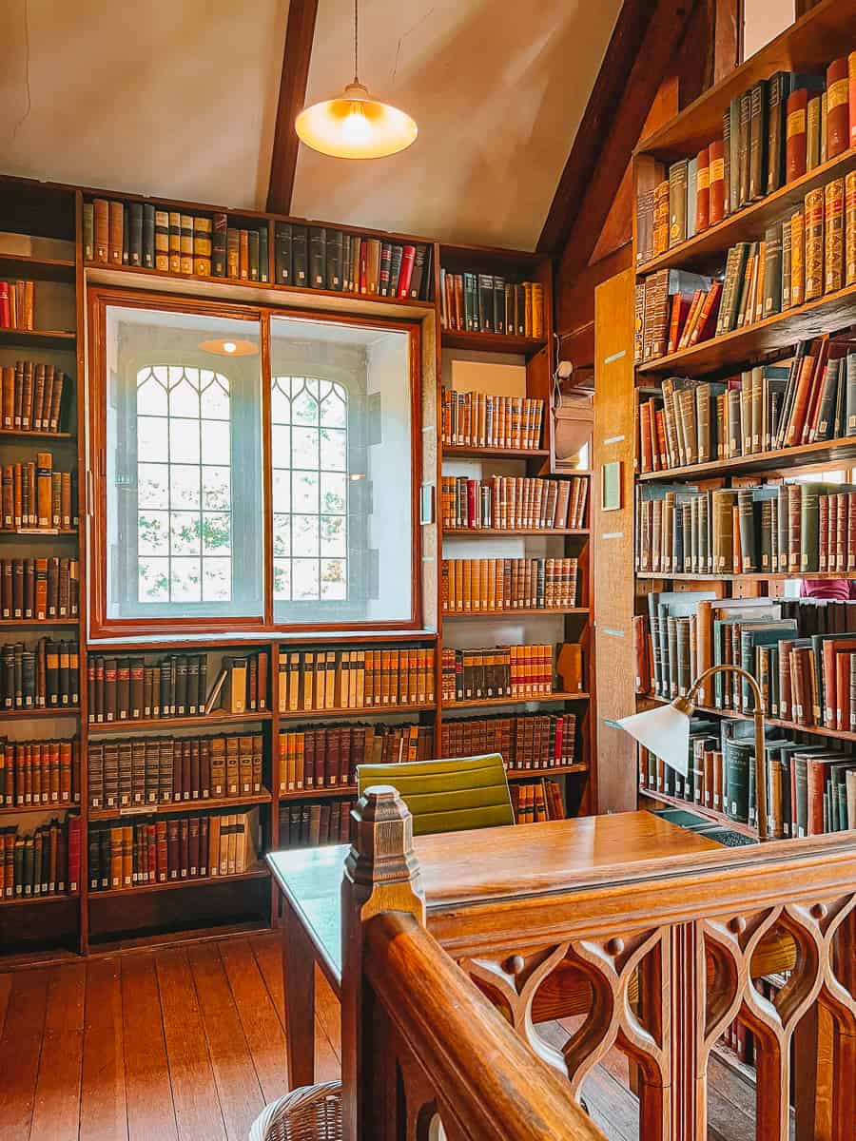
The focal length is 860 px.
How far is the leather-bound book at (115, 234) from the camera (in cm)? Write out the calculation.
Endpoints: (117, 201), (116, 265)
True size ≈ 25.2 cm
Apparent size = √((117 − 116)² + (265 − 201)²) = 64 px
Depth = focal length × true size / apparent size = 860 × 25.2 / 64 = 338.6 cm
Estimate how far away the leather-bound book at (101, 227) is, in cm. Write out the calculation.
Endpoints: (100, 199), (100, 263)
True size ≈ 25.3 cm
Apparent size = 263 − 199 = 64 px
Depth = focal length × true size / apparent size = 860 × 25.3 / 64 = 340.0 cm
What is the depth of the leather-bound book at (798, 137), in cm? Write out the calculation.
Endpoints: (797, 90), (795, 180)
True size ≈ 23.9 cm
Apparent size = √((797 − 795)² + (180 − 90)²) = 90 px
Depth = focal length × true size / apparent size = 860 × 23.9 / 90 = 228.4 cm
